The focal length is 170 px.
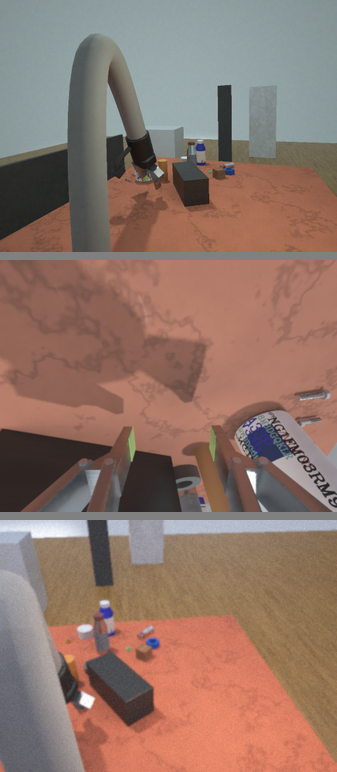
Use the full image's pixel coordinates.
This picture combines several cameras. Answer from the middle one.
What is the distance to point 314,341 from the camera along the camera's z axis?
0.481ft

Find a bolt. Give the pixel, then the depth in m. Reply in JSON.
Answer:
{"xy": [319, 394], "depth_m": 0.191}

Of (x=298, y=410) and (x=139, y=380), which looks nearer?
(x=139, y=380)

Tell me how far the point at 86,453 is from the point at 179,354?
140 millimetres

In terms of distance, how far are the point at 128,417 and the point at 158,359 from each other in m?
0.073

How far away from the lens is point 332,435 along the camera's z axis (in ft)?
0.981

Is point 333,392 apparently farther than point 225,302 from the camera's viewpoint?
Yes

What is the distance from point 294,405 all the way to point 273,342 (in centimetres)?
11.6

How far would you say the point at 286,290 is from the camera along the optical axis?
11.3 centimetres

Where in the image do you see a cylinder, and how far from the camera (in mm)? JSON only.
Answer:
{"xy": [211, 479], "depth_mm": 206}

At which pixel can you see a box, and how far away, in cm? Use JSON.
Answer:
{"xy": [56, 455], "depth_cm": 16.1}

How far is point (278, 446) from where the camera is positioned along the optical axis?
174 millimetres

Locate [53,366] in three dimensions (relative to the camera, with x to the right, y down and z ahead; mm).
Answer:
(-81, -13, 120)

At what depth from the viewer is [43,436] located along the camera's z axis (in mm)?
166

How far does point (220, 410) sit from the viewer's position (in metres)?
0.191

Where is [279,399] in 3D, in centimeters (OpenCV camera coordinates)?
(12.6, 1.5, 19.6)

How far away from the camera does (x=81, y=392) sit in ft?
0.459

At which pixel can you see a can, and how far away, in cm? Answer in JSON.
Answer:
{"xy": [289, 453], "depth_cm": 16.7}

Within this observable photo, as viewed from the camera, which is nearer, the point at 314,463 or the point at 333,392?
the point at 314,463

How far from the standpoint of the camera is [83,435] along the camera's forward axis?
7.01 inches

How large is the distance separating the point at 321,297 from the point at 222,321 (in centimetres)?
7.1
